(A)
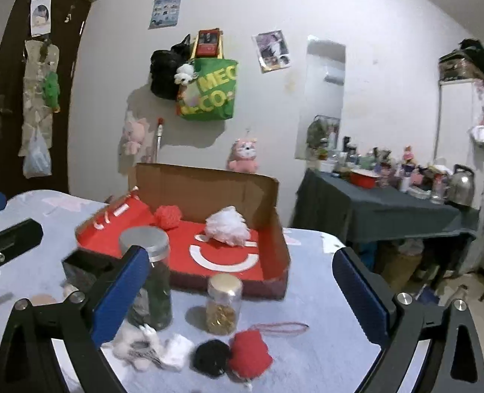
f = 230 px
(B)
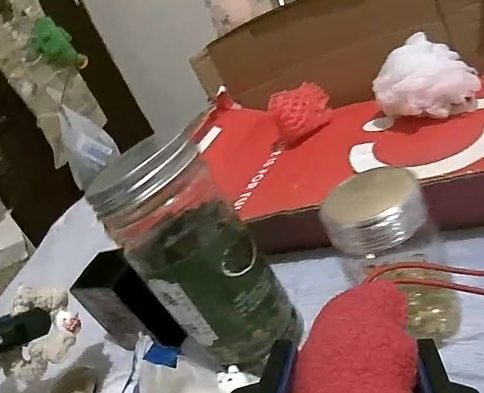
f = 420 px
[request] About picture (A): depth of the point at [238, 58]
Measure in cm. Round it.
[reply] approx. 129 centimetres
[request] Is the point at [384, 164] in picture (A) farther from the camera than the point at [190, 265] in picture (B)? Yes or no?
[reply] yes
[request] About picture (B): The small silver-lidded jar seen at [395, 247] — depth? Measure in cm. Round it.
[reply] approx. 14 centimetres
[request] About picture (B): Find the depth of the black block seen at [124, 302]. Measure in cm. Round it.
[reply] approx. 25 centimetres
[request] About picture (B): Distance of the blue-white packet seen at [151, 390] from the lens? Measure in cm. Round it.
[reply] approx. 22 centimetres
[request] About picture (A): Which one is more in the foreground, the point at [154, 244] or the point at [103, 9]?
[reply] the point at [154, 244]
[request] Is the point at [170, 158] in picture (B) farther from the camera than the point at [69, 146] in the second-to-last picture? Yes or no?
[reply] no
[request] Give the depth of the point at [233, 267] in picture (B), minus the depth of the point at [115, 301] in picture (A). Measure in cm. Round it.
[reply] 12 centimetres
